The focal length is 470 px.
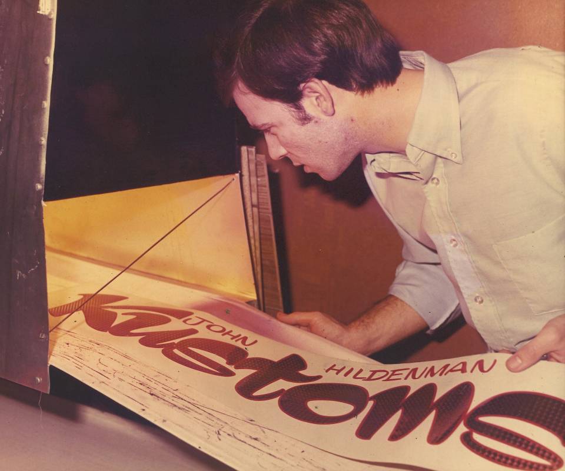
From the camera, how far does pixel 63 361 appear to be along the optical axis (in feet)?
2.24

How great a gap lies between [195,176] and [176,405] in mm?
459

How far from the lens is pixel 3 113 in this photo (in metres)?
0.60

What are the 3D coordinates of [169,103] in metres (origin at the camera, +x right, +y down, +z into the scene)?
(-0.19, -0.23, 0.80)

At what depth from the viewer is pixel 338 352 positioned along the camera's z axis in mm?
769

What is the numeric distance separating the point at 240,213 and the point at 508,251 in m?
0.51

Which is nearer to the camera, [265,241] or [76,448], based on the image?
[76,448]

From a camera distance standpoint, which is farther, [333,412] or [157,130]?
[157,130]

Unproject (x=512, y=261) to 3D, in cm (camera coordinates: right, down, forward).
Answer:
(37, 4, 75)

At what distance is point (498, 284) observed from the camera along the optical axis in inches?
30.5

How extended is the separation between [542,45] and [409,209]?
0.35m

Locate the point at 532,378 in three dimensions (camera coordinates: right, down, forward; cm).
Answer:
(29, 17, 54)

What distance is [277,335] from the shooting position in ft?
2.72

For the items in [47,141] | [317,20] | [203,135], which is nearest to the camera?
[47,141]

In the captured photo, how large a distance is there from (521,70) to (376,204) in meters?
0.40

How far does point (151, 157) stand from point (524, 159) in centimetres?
60

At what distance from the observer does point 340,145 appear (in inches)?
32.9

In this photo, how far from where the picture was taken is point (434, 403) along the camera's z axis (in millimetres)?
568

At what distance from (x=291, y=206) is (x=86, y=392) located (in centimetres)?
61

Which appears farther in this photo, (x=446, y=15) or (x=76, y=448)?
(x=446, y=15)

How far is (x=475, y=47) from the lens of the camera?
2.62ft

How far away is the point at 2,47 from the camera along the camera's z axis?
59cm

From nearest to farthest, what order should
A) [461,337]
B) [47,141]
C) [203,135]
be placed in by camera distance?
[47,141] → [203,135] → [461,337]
